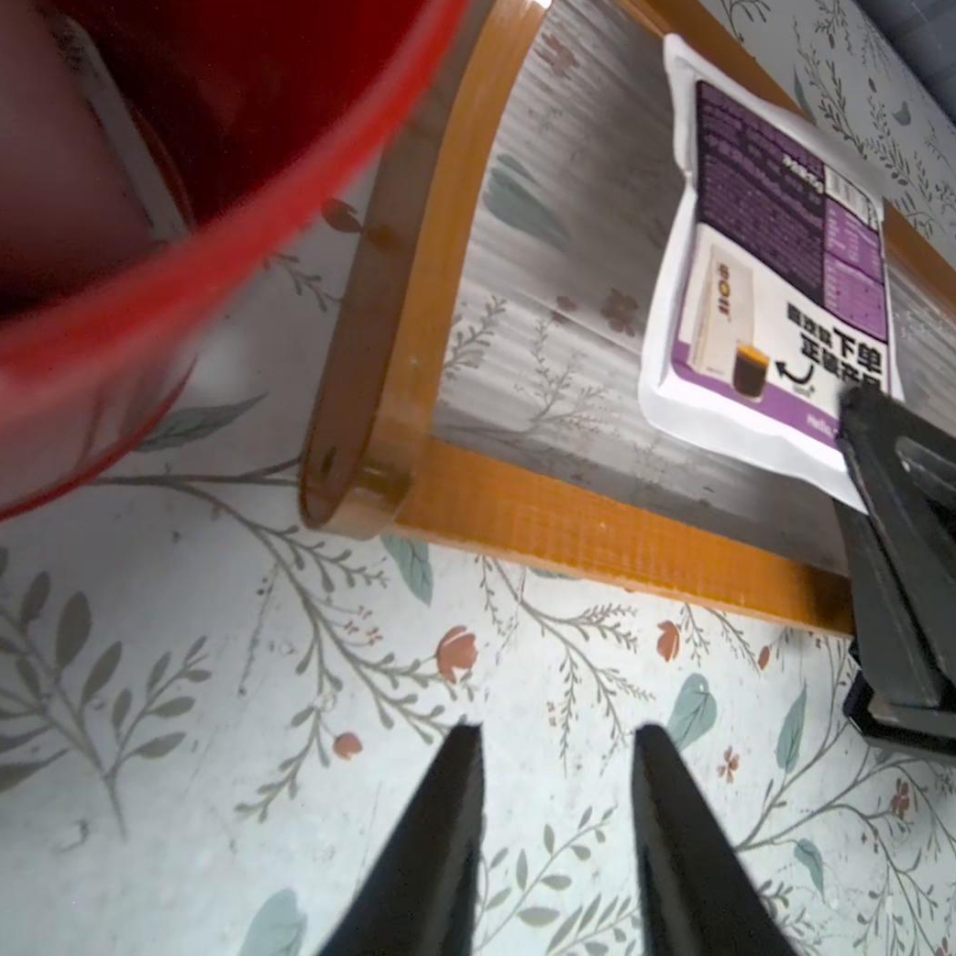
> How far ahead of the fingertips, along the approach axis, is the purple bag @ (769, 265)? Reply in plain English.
The forward distance from the fingertips along the tool axis to the purple bag @ (769, 265) is 106 millimeters.
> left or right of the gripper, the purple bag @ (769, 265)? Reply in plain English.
Measured against the claw, the purple bag @ (769, 265) lies right.
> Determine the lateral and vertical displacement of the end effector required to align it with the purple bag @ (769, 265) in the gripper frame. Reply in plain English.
In gripper coordinates, pointing the fingers straight at the purple bag @ (769, 265) calls for a shift of 60 millimeters to the right and 44 millimeters up.
